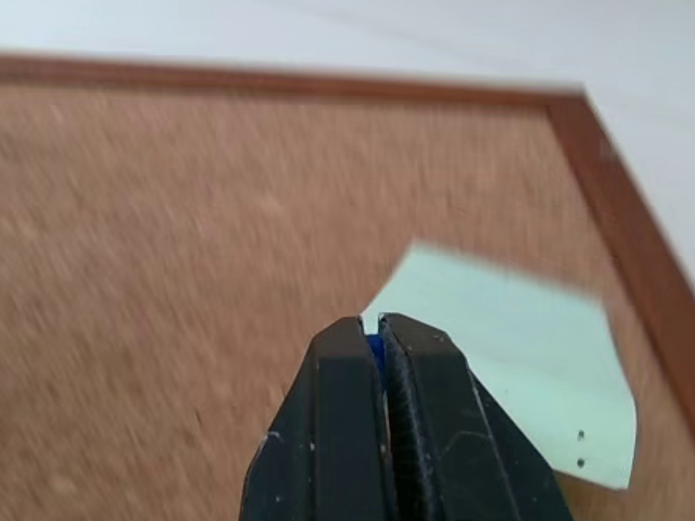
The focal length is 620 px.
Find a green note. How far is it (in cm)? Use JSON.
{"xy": [521, 361], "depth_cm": 13.4}
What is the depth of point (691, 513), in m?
0.12
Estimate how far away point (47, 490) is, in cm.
11.5
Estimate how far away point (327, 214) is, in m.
0.18
